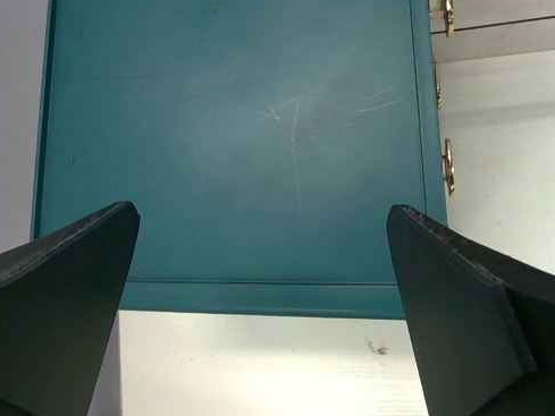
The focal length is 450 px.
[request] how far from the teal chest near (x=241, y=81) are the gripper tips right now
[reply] Approx. 108 millimetres
